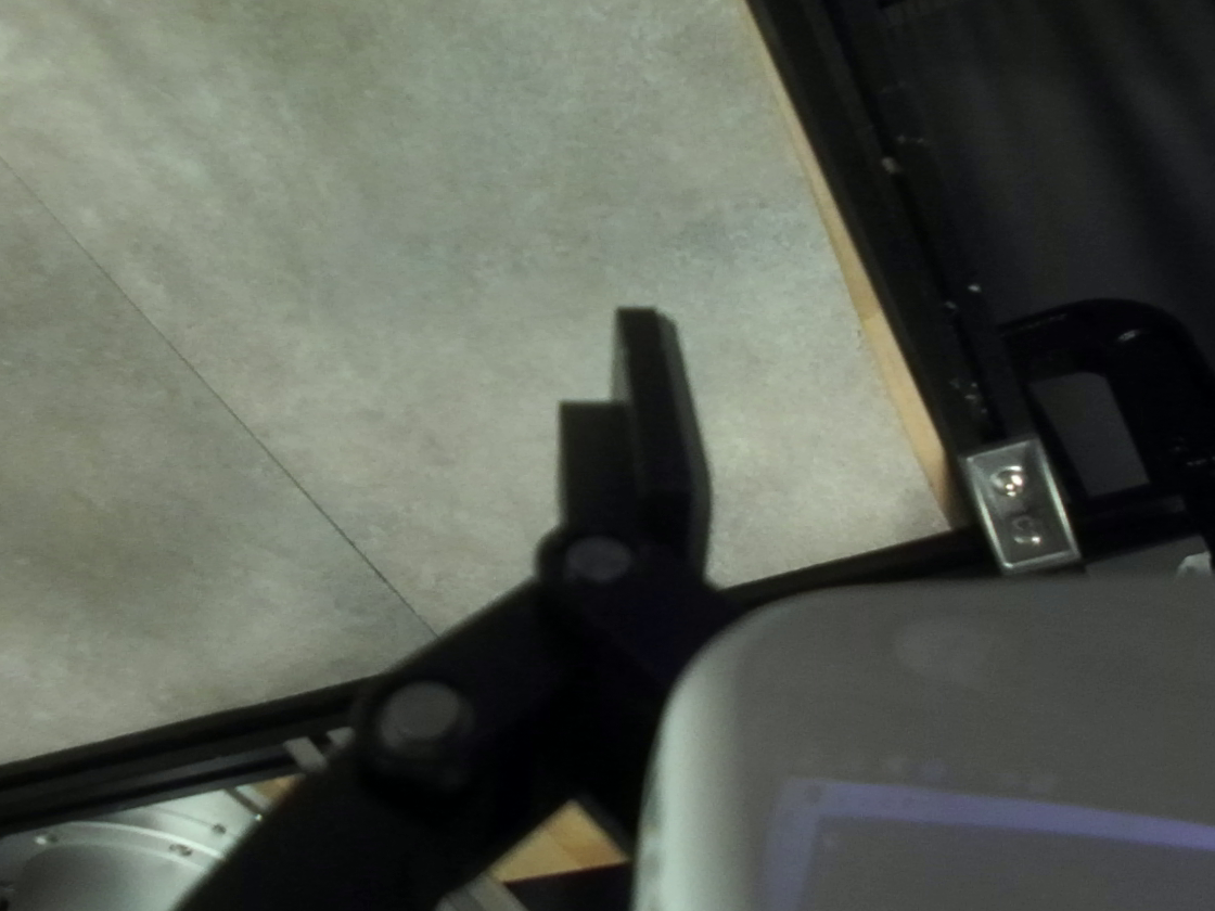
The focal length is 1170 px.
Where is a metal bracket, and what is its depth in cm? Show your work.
Position in the image: (1025, 523)
Edge pixels: (981, 522), (1060, 495)
Size in the image = sqrt((1060 - 981)^2 + (522 - 495)^2) = 83 px
Physical size ≈ 2.0 cm
Distance = focal length * physical size / size in the image = 1170 * 2.0 / 83 = 28.2 cm
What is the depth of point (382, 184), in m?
0.261
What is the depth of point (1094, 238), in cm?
73.6
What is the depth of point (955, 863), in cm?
6.5
